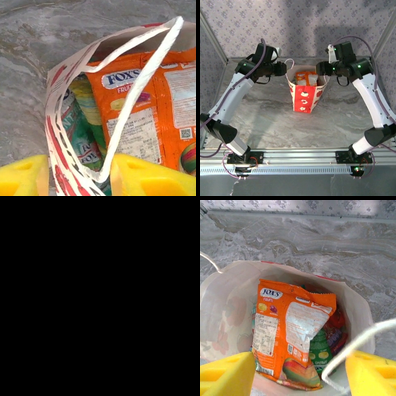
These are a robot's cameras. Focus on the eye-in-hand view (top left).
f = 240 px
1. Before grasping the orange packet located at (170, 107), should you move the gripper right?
yep
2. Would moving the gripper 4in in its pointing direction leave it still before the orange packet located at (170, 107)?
yep
